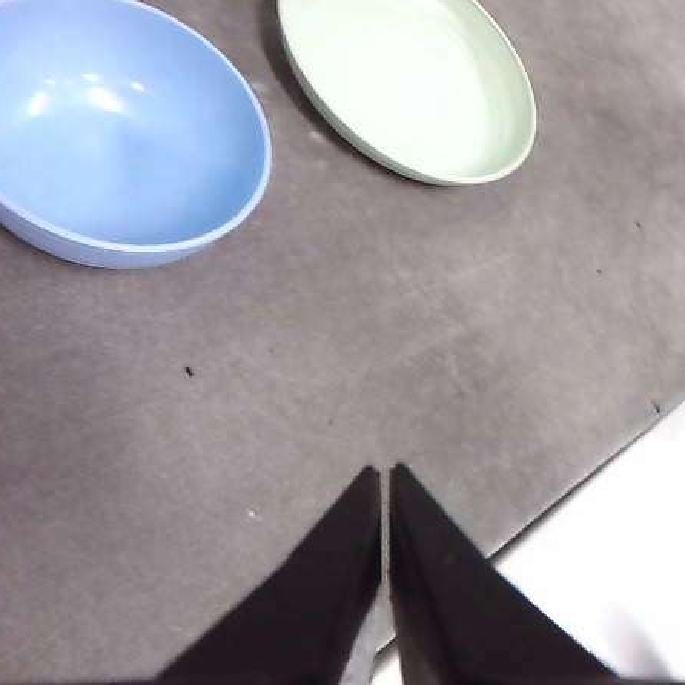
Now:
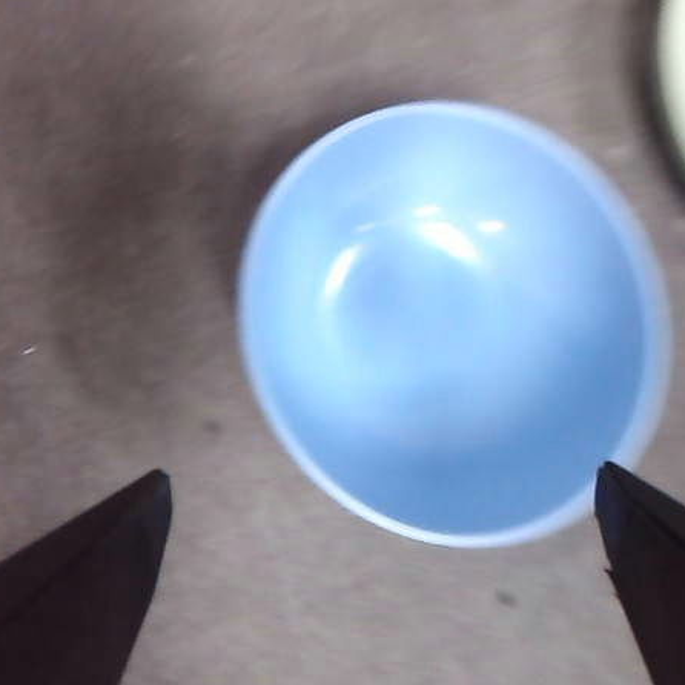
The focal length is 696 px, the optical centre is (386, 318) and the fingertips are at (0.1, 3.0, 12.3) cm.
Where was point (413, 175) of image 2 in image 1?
[74, 46]
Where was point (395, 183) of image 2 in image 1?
[60, 52]
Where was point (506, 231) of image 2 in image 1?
[157, 96]
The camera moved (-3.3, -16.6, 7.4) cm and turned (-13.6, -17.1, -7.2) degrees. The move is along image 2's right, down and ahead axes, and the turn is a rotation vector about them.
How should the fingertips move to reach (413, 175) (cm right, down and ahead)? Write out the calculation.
In image 1: (74, 46)
Lens distortion: small
Corrected for the turn = (74, 46) rotated by (13.6, 17.1, 7.2) degrees = (323, -163)
Parallax in y = -163 − 175 = -338 px
Pixels from centre = -163 − 318 = -481 px
Depth = (focal length × move down − pixels from centre × move ahead) / parallax = (696 × (-16.6) − (-481) × 7.4) / (-338) = (-11553.6 − (-3559.4)) / (-338) = -7994.2 / (-338) = 23.7 cm
Right of the camera = (x − centre x) × depth / focal length = (413 − 386) × 23.7 / 696 = 0.9 cm
Down from the camera = (y − centre y) × depth / focal length = (175 − 318) × 23.7 / 696 = -4.9 cm
From the fingertips = (right, down, depth) − fingertips = (0.9, -4.9, 23.7) − (0.1, 3.0, 12.3) = (0.8, -7.9, 11.4) cm
Is that point where the fingertips would close? no
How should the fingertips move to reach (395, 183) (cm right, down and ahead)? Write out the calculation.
In image 1: (60, 52)
Lens distortion: small
Corrected for the turn = (60, 52) rotated by (13.6, 17.1, 7.2) degrees = (310, -156)
Parallax in y = -156 − 183 = -339 px
Pixels from centre = -156 − 318 = -474 px
Depth = (focal length × move down − pixels from centre × move ahead) / parallax = (696 × (-16.6) − (-474) × 7.4) / (-339) = (-11553.6 − (-3507.6)) / (-339) = -8046 / (-339) = 23.7 cm
Right of the camera = (x − centre x) × depth / focal length = (395 − 386) × 23.7 / 696 = 0.3 cm
Down from the camera = (y − centre y) × depth / focal length = (183 − 318) × 23.7 / 696 = -4.6 cm
From the fingertips = (right, down, depth) − fingertips = (0.3, -4.6, 23.7) − (0.1, 3.0, 12.3) = (0.2, -7.6, 11.4) cm
Is that point where the fingertips would close? no
